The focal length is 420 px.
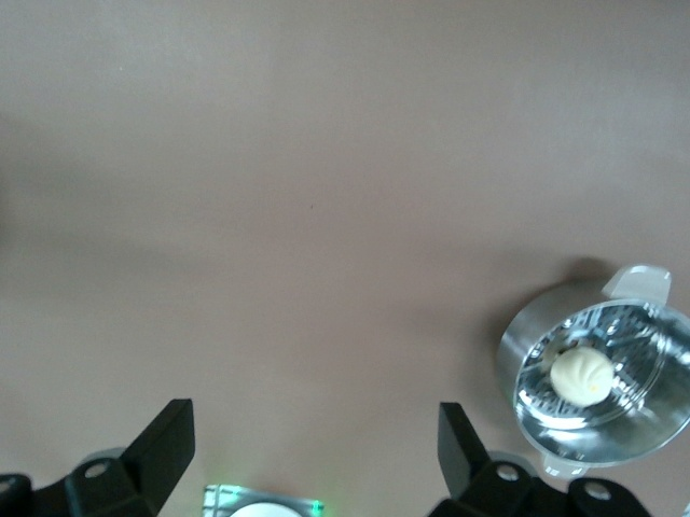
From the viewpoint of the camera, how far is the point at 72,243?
1.841 feet

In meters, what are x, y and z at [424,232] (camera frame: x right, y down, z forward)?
(0.100, -0.037, 0.545)

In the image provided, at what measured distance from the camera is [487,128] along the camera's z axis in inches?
19.82

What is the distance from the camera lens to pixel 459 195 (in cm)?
52.9

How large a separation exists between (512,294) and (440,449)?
0.468 meters

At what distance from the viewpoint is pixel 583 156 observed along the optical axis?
0.511 meters

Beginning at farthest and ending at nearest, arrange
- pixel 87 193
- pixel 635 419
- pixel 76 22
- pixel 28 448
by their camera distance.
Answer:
pixel 28 448 > pixel 635 419 > pixel 87 193 > pixel 76 22

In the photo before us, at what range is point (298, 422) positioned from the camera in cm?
64.2

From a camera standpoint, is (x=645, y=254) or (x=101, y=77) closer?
(x=101, y=77)

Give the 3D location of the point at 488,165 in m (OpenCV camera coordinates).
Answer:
(0.175, -0.118, 0.517)

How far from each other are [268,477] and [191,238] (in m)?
0.411

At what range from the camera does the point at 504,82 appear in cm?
48.7

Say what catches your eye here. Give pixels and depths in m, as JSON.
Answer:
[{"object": "pale bun", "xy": [582, 375], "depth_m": 0.542}, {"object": "perforated steamer bowl", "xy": [647, 432], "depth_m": 0.559}]

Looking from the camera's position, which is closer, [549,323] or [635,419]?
[549,323]

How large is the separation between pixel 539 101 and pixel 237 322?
19.05 inches

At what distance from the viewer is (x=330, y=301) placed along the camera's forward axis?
578 mm

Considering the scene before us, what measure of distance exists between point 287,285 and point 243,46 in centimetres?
30.0

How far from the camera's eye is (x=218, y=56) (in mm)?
485
